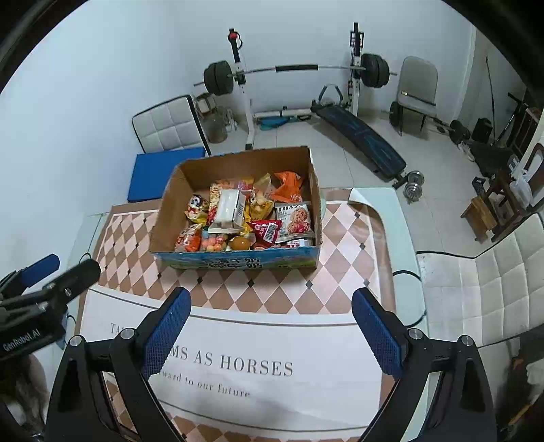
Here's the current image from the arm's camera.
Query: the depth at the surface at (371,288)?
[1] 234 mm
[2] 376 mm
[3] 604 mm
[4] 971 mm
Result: [2]
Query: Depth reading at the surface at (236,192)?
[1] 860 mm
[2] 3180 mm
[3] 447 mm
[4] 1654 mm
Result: [3]
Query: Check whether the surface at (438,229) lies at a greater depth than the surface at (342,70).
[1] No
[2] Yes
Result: [1]
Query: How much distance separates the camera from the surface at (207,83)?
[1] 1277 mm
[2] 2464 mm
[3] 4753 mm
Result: [1]
